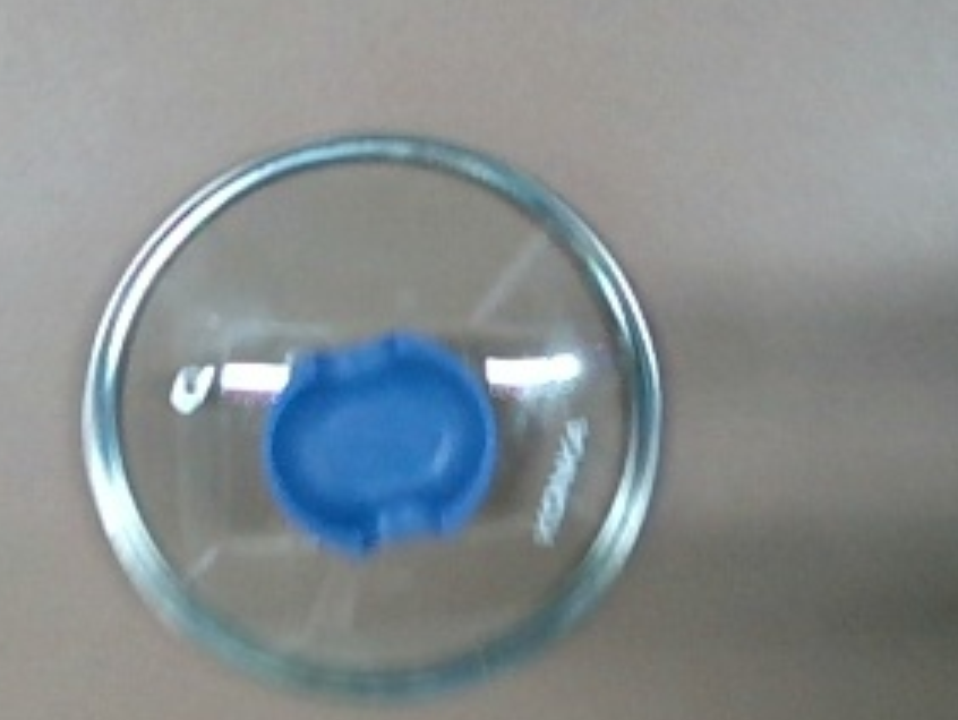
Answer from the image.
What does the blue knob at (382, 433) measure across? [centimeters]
~5.9cm.
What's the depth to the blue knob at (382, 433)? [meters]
~0.332m.
